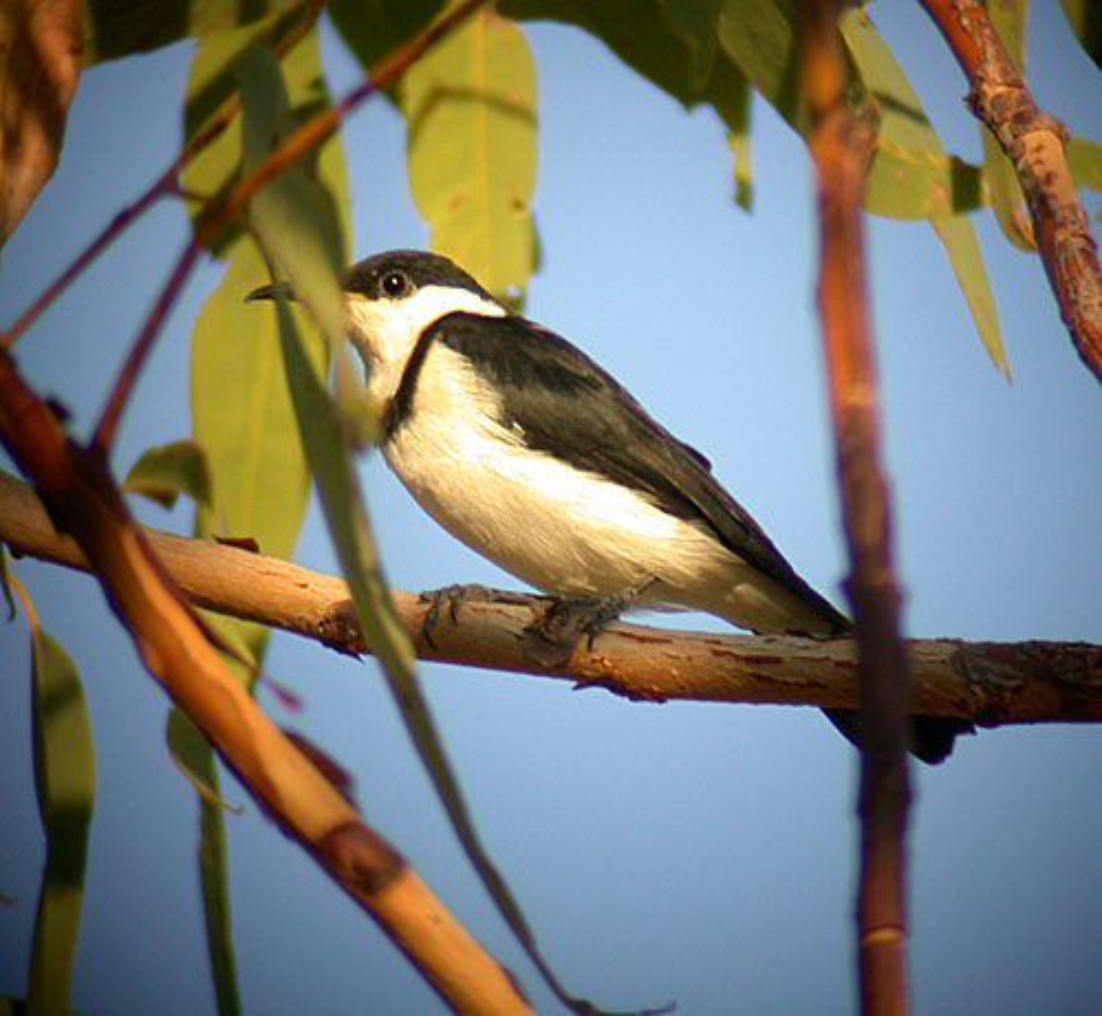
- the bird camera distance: 281 millimeters.
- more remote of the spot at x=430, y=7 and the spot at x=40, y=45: The spot at x=430, y=7.
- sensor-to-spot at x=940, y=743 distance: 245 millimeters.
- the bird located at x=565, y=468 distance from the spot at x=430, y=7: 67 millimeters.
